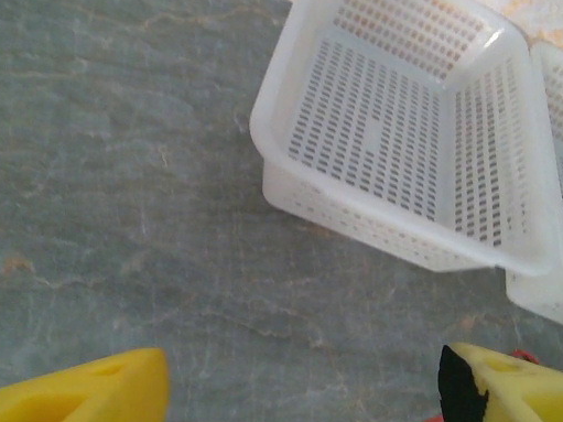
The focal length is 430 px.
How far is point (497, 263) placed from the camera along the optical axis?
30.9 cm

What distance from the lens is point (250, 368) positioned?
1.049 feet

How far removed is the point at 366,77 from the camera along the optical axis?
518 mm

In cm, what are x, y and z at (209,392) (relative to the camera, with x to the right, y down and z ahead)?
(-5.0, 12.6, 30.3)

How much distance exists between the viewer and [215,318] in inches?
12.92

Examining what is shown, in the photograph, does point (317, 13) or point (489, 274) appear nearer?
point (489, 274)

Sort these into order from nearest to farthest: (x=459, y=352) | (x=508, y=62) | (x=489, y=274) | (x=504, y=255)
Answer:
(x=459, y=352) < (x=504, y=255) < (x=489, y=274) < (x=508, y=62)

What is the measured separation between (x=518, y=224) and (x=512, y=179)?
0.05 metres

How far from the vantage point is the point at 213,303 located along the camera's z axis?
0.33m

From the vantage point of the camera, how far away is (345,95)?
1.601 ft

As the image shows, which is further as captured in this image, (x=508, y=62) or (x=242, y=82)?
(x=508, y=62)

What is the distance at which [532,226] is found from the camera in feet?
1.16

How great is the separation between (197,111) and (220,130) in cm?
2.9

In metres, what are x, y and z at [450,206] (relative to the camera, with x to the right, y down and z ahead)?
(0.179, -0.005, 0.452)

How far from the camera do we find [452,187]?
0.47m

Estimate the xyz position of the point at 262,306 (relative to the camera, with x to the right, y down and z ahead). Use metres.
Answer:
(-0.015, 0.076, 0.345)

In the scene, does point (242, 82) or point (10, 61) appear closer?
point (10, 61)

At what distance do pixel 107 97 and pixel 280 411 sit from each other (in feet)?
0.98

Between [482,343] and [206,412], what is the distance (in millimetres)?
260

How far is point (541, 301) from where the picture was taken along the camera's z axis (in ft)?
1.28

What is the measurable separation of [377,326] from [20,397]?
13.04 inches

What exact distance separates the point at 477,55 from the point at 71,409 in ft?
1.88

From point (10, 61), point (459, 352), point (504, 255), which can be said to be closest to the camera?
point (459, 352)
